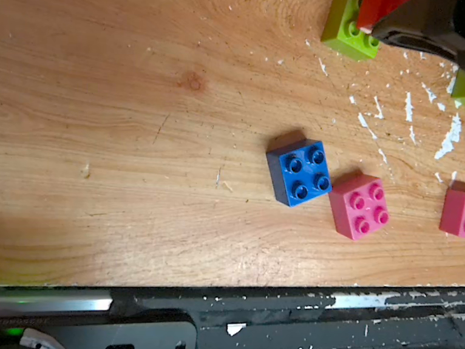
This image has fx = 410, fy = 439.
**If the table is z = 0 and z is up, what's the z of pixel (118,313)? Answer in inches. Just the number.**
0.0

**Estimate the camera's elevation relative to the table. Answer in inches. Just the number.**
9.3

